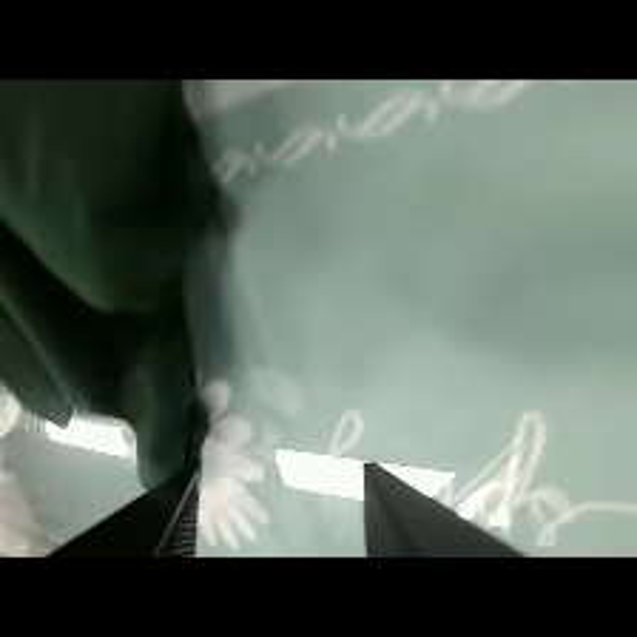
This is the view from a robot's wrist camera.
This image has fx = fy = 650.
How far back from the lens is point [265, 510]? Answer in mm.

It's 305mm away.

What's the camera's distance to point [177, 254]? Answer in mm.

I'd estimate 257mm.

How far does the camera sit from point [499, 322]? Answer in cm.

Depth: 18.4cm.

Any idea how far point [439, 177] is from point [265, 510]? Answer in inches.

Close to 7.1in.

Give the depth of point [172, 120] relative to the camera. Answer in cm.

It's roughly 23.3cm from the lens.

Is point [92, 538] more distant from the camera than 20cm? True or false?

false

